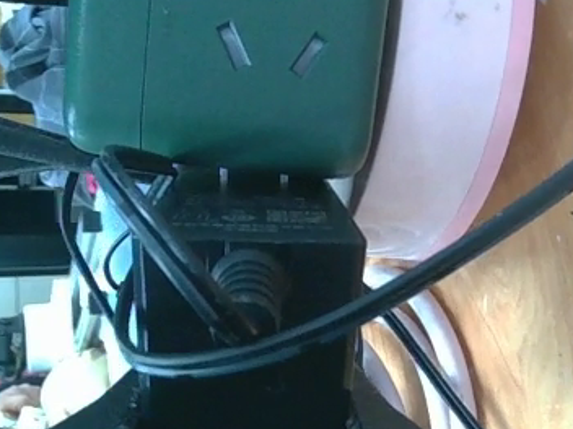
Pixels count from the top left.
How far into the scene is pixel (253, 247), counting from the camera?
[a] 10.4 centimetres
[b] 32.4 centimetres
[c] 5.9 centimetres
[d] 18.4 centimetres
a
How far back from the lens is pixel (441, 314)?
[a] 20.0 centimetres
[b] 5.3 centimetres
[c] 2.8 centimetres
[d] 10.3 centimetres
a
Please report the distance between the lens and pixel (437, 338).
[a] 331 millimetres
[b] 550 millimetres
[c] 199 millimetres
c
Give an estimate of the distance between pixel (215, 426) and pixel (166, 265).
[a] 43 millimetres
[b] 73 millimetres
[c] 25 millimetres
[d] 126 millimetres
c
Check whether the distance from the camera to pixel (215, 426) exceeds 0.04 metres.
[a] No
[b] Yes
b
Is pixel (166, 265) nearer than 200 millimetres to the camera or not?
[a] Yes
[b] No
a
